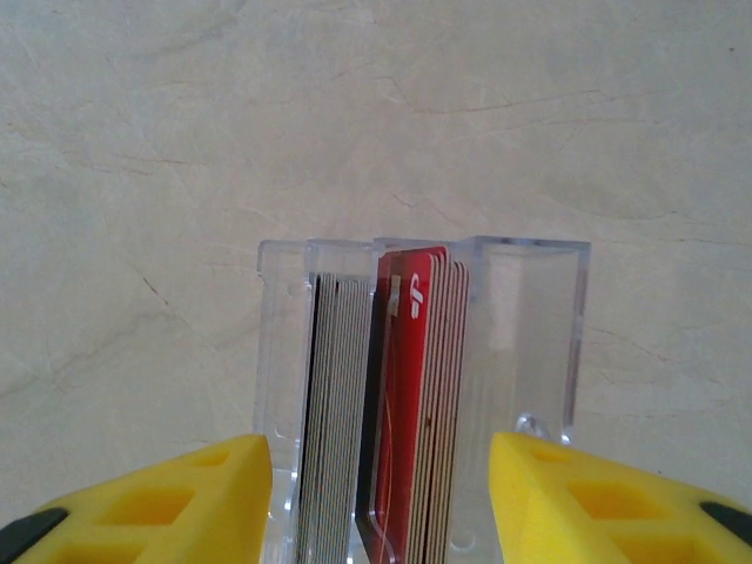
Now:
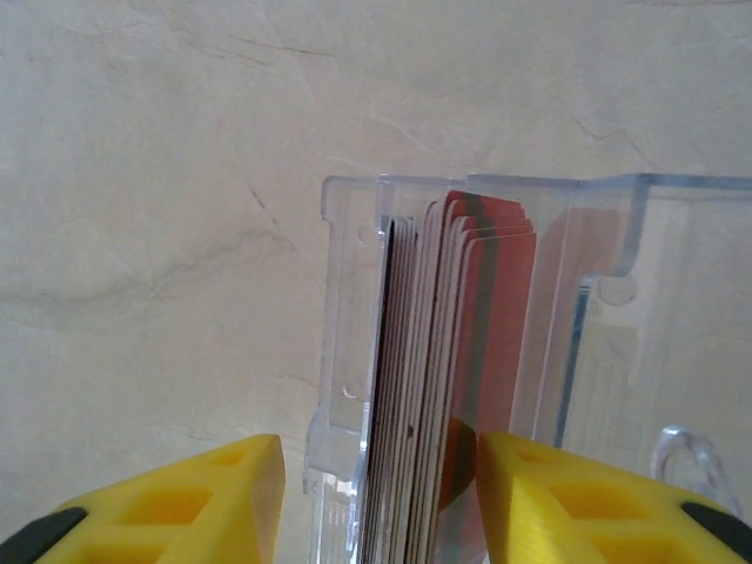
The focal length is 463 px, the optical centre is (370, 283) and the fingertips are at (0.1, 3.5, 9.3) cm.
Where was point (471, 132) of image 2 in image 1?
[319, 212]
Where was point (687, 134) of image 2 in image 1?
[471, 198]
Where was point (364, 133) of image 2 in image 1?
[235, 221]
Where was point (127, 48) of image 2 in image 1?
[20, 170]
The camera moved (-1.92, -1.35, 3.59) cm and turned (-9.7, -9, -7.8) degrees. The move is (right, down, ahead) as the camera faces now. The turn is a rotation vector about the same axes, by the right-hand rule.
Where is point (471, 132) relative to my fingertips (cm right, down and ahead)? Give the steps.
Match in image 1: (319, 212)
Lens distortion: small
Without the rotation = (319, 212) rotated by (9.7, 9, 7.8) degrees = (407, 128)
Parallax in x = 407 - 471 = -64 px
Pixels from centre = 407 - 370 = 37 px
Depth = (focal length · move right - pixels from centre · move ahead) / parallax = (463 · (-1.92) - 37 · 3.59) / (-64) = (-888.96 - 132.83) / (-64) = -1021.79 / (-64) = 16.0 cm
Right of the camera = (x - centre x) · depth / focal length = (471 - 370) · 16.0 / 463 = 3.5 cm
Down from the camera = (y - centre y) · depth / focal length = (132 - 283) · 16.0 / 463 = -5.2 cm
From the fingertips = (right, down, depth) - fingertips = (3.5, -5.2, 16.0) - (0.1, 3.5, 9.3) = (3.4, -8.7, 6.7) cm
Would closing now pinch that exact spot? no
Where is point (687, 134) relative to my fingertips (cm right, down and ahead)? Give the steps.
Match in image 1: (471, 198)
Lens distortion: small
Without the rotation = (471, 198) rotated by (9.7, 9, 7.8) degrees = (575, 128)
Parallax in x = 575 - 687 = -112 px
Pixels from centre = 575 - 370 = 205 px
Depth = (focal length · move right - pixels from centre · move ahead) / parallax = (463 · (-1.92) - 205 · 3.59) / (-112) = (-888.96 - 735.95) / (-112) = -1624.91 / (-112) = 14.5 cm
Right of the camera ≈ 10.1 cm
Down from the camera ≈ -4.7 cm
From the fingertips = (right, down, depth) - fingertips = (10.1, -4.7, 14.5) - (0.1, 3.5, 9.3) = (10.0, -8.2, 5.2) cm
Would closing now pinch that exact spot? no
